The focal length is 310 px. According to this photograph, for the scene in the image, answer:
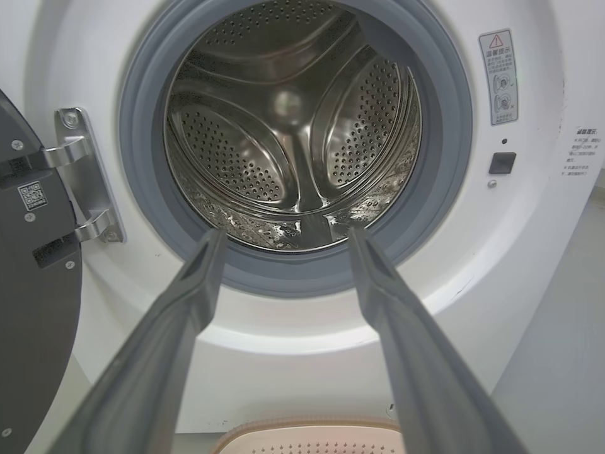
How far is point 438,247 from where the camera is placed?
371 millimetres

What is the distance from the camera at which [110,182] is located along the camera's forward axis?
308 mm

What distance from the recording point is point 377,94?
0.652 metres

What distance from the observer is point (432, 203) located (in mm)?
338

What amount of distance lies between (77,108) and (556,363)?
0.925m

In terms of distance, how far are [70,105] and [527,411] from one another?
83.2 centimetres

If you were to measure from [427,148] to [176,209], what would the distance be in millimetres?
292

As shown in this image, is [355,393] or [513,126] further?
[355,393]

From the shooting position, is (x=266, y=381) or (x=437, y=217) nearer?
(x=437, y=217)

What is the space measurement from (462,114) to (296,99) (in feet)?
1.374

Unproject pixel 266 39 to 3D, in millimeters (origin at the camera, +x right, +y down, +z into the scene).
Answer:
(-68, -353, 568)

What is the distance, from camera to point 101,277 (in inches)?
13.59

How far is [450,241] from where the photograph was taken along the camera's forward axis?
14.42 inches

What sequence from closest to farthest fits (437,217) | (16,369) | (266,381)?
(16,369) → (437,217) → (266,381)

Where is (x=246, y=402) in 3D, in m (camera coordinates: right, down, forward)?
(-0.087, 0.269, 0.475)

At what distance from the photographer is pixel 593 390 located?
1.956 ft

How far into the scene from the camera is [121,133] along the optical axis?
28.3 cm

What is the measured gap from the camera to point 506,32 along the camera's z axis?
10.07 inches

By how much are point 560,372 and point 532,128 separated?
23.84 inches

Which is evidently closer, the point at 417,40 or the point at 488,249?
the point at 417,40

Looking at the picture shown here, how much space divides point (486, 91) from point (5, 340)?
0.469 m

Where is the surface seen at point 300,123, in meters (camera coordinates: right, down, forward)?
(-0.004, -0.223, 0.667)

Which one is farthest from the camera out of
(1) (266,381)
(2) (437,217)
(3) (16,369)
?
(1) (266,381)
